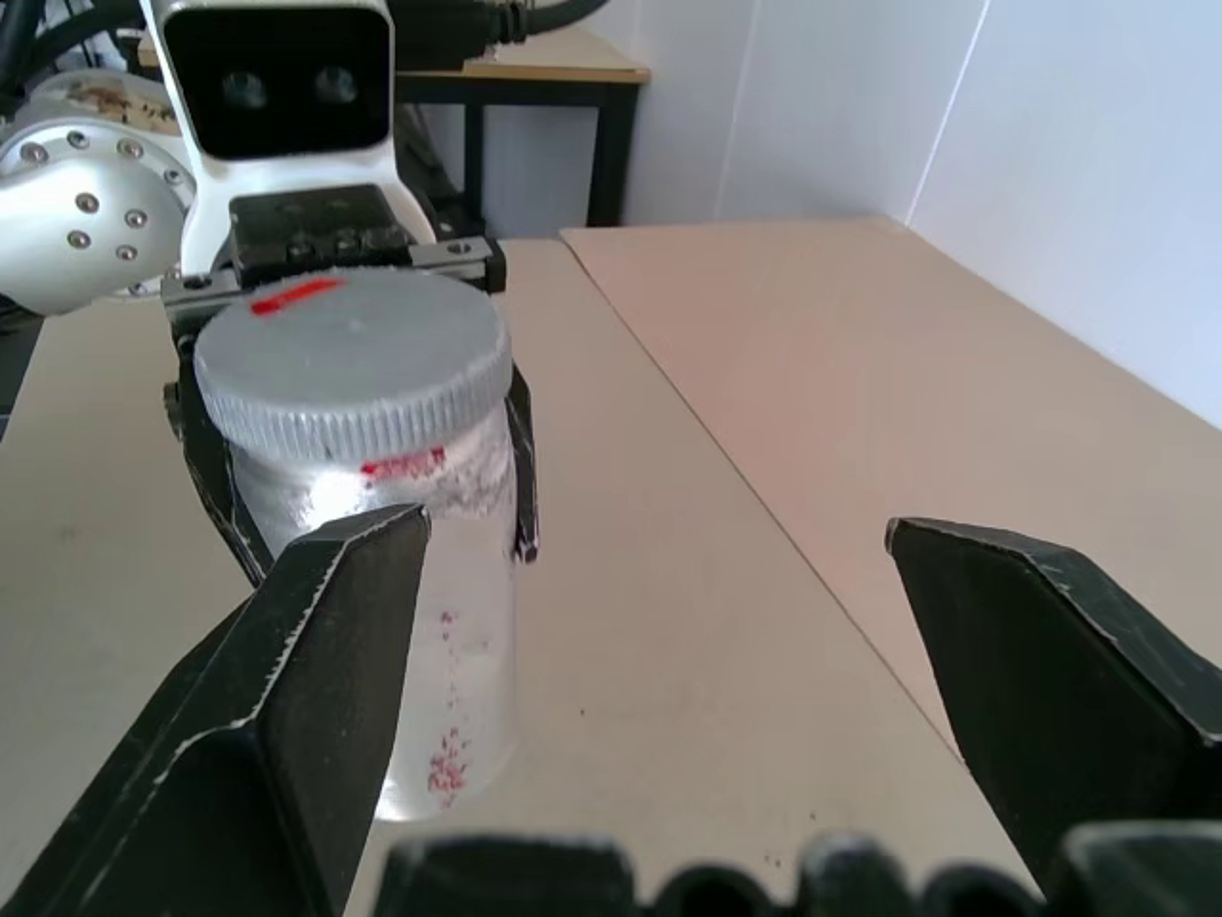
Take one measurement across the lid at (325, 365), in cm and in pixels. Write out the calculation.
True span ≈ 5.0 cm
Edges: (195, 365), (510, 365)
Span in the image = 510 - 195 = 315 px
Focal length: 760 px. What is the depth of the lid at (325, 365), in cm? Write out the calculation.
Depth = focal length * true span / span in the image = 760 * 5.0 / 315 = 12.1 cm
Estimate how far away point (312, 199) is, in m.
0.17
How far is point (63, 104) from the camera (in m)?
0.21
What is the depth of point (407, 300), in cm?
13.7
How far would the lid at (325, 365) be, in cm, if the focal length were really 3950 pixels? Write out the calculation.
Depth = focal length * true span / span in the image = 3950 * 5.0 / 315 = 62.7 cm
